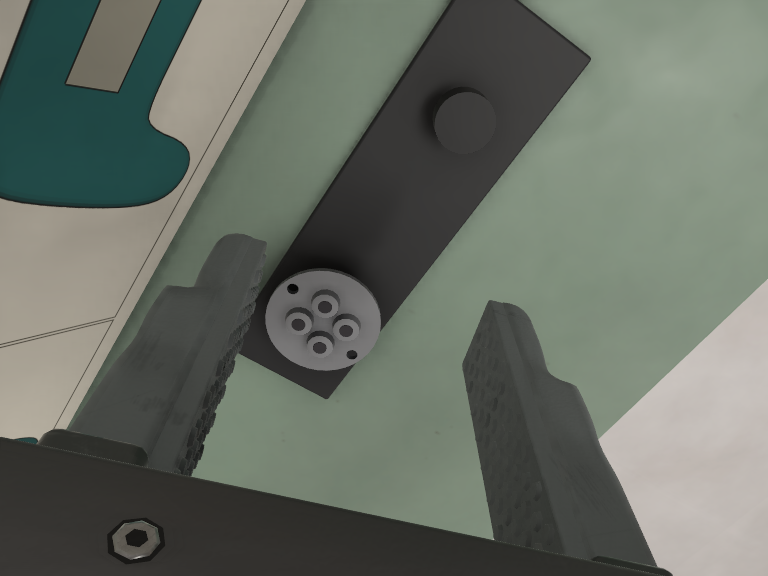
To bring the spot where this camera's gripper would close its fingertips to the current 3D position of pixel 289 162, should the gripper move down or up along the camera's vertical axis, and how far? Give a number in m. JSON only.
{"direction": "up", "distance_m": 0.045}

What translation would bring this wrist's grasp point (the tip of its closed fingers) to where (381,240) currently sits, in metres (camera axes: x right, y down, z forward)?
(0.003, -0.020, 0.061)

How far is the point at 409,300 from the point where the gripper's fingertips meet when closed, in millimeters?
76

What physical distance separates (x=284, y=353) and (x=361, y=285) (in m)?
0.038

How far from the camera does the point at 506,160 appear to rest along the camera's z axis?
201mm

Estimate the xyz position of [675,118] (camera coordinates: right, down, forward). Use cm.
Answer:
(9.1, -5.3, 19.8)

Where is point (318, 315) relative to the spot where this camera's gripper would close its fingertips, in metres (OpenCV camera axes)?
(-0.018, 0.005, 0.058)

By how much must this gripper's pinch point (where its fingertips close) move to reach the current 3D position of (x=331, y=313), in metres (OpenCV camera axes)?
(-0.014, 0.004, 0.058)

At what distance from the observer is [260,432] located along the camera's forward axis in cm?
25.5

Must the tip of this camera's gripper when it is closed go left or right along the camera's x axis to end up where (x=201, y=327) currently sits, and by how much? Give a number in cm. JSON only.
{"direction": "left", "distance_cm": 2.7}

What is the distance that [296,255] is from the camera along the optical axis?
0.216m

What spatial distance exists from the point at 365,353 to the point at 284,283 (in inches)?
1.49

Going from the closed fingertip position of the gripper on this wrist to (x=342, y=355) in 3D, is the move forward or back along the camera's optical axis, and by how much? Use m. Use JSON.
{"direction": "forward", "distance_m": 0.069}

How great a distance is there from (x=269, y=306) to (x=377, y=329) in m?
0.037

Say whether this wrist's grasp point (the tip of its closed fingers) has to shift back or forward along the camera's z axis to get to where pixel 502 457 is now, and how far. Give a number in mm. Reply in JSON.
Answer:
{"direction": "back", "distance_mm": 35}

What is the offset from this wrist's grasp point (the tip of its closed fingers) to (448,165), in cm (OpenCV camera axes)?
(2.4, -4.3, 4.9)

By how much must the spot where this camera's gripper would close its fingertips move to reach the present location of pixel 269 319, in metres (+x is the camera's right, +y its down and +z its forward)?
(-0.035, 0.006, 0.063)

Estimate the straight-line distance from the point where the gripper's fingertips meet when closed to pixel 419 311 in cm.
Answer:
7.9

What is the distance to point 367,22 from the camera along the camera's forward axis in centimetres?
18.6

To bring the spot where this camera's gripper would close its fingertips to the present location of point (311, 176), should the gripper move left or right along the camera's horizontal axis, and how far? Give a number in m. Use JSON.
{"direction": "left", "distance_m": 0.020}
